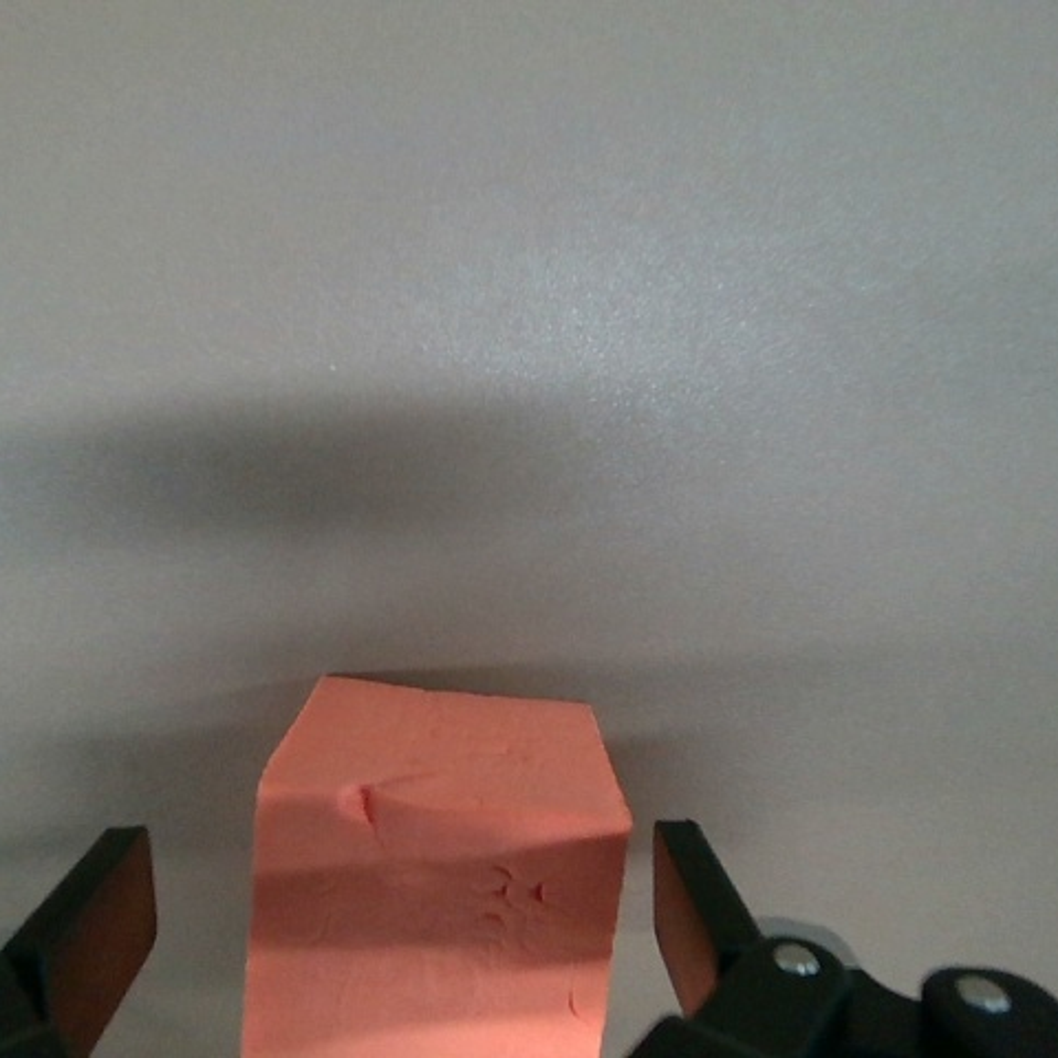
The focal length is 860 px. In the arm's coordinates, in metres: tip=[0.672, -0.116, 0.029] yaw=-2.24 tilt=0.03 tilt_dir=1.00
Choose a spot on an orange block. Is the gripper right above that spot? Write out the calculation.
Orange block: at (439, 862)
Where the gripper would land: (405, 842)
Gap right in the picture ~ 0.008 m
Gap up in the picture ~ 0.008 m (measured in the arm's xy plane; from this camera angle, the point appears below the landing spot)
Picture right, in the arm's axes = (cos(yaw), sin(yaw)) = (cos(-2.24), sin(-2.24)) = (-0.620, -0.784)
Picture up, in the arm's axes = (-sin(yaw), cos(yaw)) = (0.784, -0.620)
Move = gap right * picture right + gap up * picture up = 0.008 * (-0.620, -0.784) + 0.008 * (0.784, -0.620) = (0.001, -0.011) m
Target = tip + move = (0.672, -0.116) + (0.001, -0.011) = (0.673, -0.127) m
Length of the move = sqrt(0.001**2 + (-0.011)**2) = 0.011 m
Lined up (within 0.02 m)? 0.011 < 0.02, so yes
